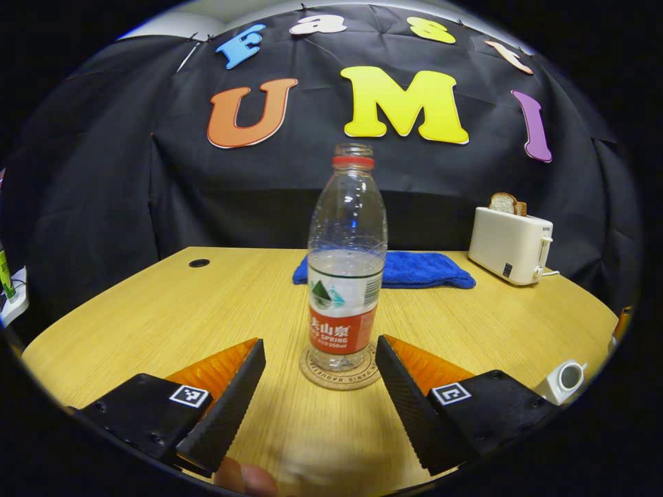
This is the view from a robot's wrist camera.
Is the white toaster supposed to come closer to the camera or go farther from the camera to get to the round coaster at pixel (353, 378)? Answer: closer
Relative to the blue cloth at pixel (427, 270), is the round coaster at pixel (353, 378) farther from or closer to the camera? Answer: closer
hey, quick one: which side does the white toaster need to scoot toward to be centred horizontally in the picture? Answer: left
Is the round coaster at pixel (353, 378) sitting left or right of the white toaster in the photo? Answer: left
